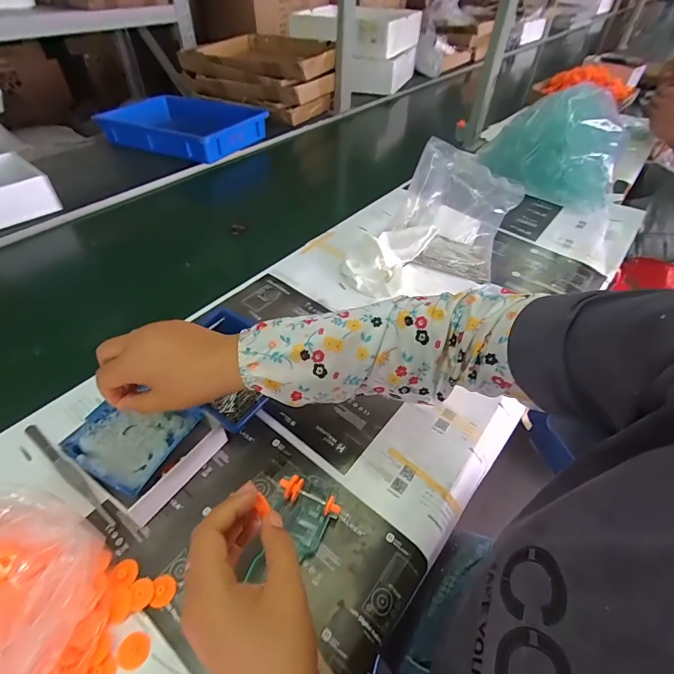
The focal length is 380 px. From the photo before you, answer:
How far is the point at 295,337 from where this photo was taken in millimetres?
332

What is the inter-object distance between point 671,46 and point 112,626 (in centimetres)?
287.3

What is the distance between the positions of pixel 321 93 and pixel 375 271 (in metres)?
0.834

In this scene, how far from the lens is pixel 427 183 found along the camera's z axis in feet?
2.242

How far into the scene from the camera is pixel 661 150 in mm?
1401

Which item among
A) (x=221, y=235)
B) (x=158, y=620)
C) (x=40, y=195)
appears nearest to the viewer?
(x=158, y=620)

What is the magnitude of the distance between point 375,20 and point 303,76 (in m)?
0.468

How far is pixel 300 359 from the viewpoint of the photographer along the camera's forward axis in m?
0.327

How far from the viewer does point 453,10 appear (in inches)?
71.04

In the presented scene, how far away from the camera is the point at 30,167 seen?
73.8cm

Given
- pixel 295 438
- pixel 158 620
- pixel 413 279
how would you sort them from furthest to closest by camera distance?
pixel 413 279 → pixel 295 438 → pixel 158 620

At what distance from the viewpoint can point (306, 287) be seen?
0.587 metres

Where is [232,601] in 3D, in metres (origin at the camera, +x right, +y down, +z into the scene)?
(-0.059, 0.150, 0.217)

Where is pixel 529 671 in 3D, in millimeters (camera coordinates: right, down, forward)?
(94, 163, 187)

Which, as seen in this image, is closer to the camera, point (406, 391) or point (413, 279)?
point (406, 391)

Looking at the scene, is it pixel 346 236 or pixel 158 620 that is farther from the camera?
pixel 346 236

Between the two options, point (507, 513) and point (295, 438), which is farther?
point (507, 513)

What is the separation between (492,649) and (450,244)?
59.0cm

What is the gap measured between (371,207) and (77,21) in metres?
2.279

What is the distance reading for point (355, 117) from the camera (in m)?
1.261

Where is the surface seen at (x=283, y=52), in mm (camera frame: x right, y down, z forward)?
(-181, -971, 1307)

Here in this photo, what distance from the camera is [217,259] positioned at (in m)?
1.052

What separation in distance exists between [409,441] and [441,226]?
16.87 inches
